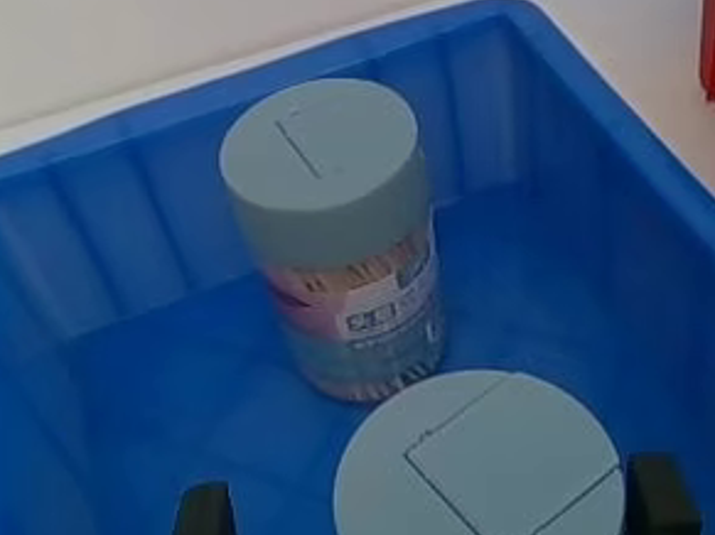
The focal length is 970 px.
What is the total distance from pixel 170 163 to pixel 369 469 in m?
0.136

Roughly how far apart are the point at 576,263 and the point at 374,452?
0.139 meters

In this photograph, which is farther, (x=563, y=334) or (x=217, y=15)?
(x=217, y=15)

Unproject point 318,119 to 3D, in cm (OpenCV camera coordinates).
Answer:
(-0.9, -3.6, 23.4)

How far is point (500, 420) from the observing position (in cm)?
17.0

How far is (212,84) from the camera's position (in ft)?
0.902

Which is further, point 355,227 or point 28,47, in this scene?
point 28,47

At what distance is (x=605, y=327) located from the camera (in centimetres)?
27.8

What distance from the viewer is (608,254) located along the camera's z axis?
0.265m

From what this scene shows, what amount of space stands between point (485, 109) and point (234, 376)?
112mm

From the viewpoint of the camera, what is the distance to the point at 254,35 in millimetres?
400

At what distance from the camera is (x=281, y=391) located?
0.281 metres

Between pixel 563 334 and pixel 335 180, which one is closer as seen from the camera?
pixel 335 180

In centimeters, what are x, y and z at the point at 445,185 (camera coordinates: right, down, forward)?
(2.9, -2.7, 31.7)

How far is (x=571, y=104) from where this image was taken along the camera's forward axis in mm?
255

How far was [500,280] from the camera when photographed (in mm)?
297

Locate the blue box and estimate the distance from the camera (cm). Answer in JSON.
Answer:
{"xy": [55, 347], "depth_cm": 28.3}

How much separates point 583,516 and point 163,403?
15.7 cm
